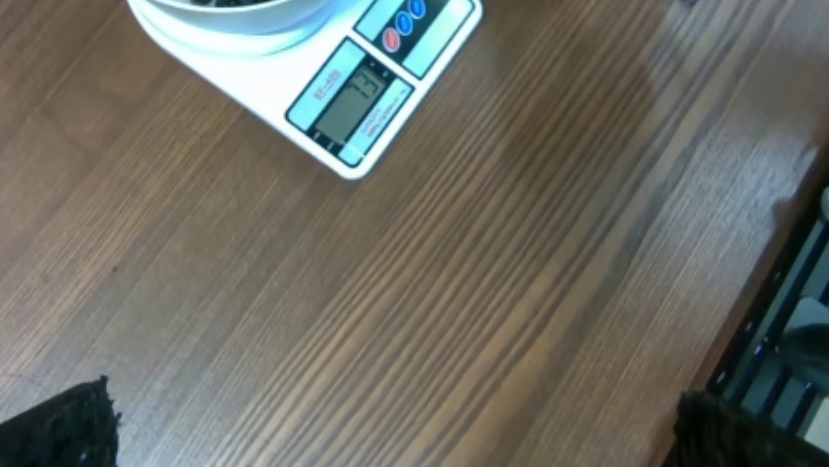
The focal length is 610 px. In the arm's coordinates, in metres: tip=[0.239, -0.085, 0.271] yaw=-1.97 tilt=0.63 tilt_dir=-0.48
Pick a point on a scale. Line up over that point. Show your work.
Scale: at (344, 75)
Spot straight below the gripper: (380, 336)
Offset right in the image ≈ -0.026 m
Offset up in the image ≈ 0.162 m
Image right, in the arm's axes = (cos(yaw), sin(yaw)) = (cos(-1.97), sin(-1.97)) = (-0.389, -0.921)
Image up, in the arm's axes = (-sin(yaw), cos(yaw)) = (0.921, -0.389)
Move = offset right × image right + offset up × image up = -0.026 × (-0.389, -0.921) + 0.162 × (0.921, -0.389) = (0.159, -0.039) m
New position = tip + move = (0.239, -0.085) + (0.159, -0.039) = (0.398, -0.124) m
Distance to move = √(0.159² + (-0.039)²) = 0.164 m
Lined up already (within 0.02 m)? 0.164 ≥ 0.02, so no
